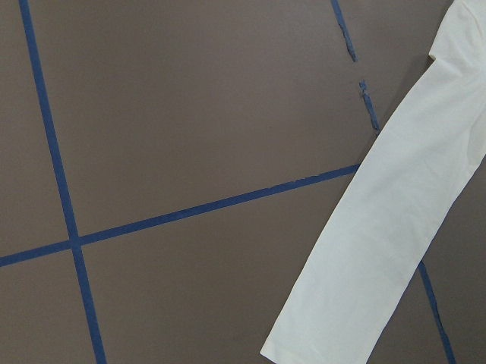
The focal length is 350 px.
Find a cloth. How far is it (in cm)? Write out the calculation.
Position in the image: (429, 149)
Edges: (359, 170), (444, 218)
Span in pixels = sqrt((444 - 359)**2 + (218 - 170)**2) = 98 px
Actual span ~ 13.5 cm
Depth = focal length * actual span / span in pixels = 350 * 13.5 / 98 = 48.2 cm
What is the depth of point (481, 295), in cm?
46.5
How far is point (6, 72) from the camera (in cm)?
41.1
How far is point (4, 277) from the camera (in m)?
0.377
